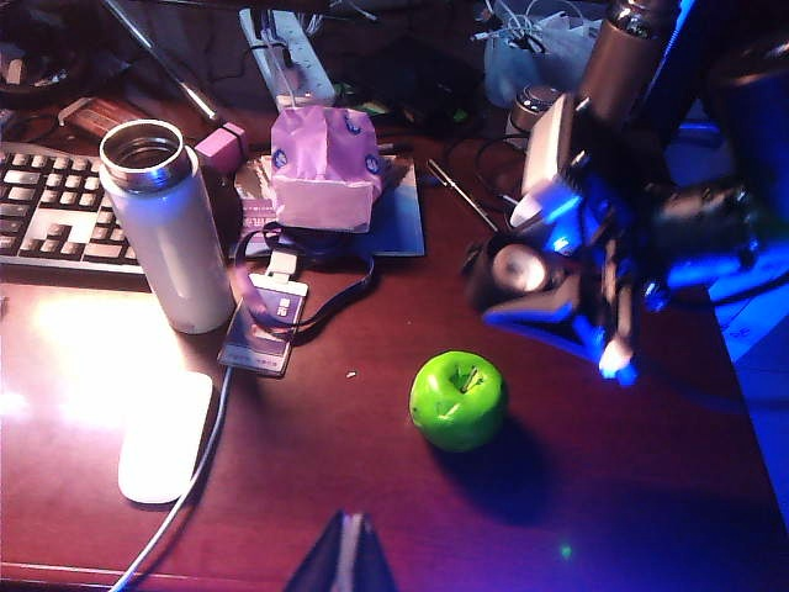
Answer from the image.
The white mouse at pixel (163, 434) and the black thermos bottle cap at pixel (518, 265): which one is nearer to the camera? The black thermos bottle cap.
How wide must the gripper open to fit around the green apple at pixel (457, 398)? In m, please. Approx. 0.079 metres.
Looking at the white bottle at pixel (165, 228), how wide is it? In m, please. Approx. 0.068 metres.
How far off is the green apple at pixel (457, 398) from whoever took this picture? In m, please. Approx. 0.440 metres.
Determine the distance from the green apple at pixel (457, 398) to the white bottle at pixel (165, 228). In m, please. Approx. 0.258 metres.
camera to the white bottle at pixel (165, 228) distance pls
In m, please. Approx. 0.421 metres.
